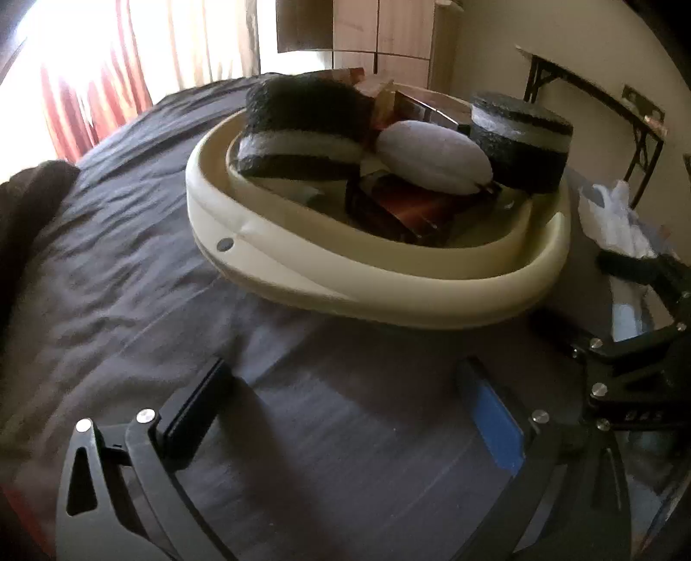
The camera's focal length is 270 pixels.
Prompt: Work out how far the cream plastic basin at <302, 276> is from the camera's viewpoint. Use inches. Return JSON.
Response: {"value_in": 3.1}

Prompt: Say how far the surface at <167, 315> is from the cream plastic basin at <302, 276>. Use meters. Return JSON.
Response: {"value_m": 0.095}

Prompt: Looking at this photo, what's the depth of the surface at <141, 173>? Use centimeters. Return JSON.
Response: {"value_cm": 21.1}

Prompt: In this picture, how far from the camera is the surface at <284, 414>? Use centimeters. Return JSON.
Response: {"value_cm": 10.3}

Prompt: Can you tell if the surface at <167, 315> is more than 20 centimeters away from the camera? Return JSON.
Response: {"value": false}

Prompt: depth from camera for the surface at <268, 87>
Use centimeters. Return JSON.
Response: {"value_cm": 8.9}

